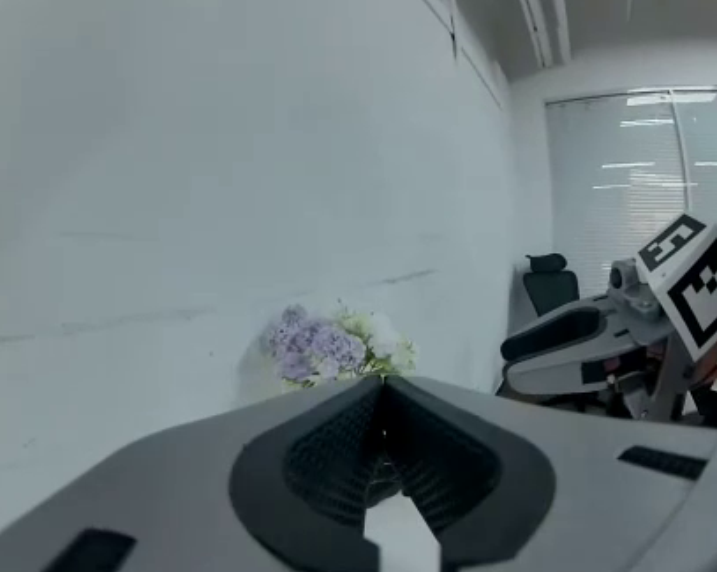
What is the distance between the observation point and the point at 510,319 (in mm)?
1688

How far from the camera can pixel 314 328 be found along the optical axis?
0.359 metres

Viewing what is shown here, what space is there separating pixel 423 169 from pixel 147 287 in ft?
2.298

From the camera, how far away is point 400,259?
65.6 cm

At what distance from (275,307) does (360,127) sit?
1.326 ft

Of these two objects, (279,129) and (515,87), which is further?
(515,87)

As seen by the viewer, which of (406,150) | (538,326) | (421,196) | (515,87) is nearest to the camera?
(538,326)

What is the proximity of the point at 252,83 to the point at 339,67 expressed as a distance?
0.217 meters

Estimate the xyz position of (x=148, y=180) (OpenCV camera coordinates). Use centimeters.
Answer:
(-25.3, -11.6, 26.1)

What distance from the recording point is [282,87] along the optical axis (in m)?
0.365

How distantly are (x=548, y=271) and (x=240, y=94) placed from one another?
6.406 ft

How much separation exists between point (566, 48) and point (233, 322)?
2608mm

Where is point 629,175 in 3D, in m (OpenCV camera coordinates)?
(1.898, -0.718, 1.204)

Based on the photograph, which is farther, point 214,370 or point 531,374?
point 214,370

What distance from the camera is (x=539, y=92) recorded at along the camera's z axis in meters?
1.499

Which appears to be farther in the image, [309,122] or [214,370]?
[309,122]

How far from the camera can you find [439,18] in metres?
0.724

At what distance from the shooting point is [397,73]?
57.4cm

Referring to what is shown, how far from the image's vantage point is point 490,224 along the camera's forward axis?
1.218 metres

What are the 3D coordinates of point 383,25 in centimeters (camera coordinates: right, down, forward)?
(4.9, -69.6, 51.0)

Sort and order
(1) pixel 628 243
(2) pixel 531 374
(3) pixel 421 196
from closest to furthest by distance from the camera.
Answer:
(2) pixel 531 374, (3) pixel 421 196, (1) pixel 628 243

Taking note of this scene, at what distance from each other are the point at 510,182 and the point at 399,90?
4.445 ft

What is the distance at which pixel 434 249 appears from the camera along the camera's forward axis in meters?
0.780
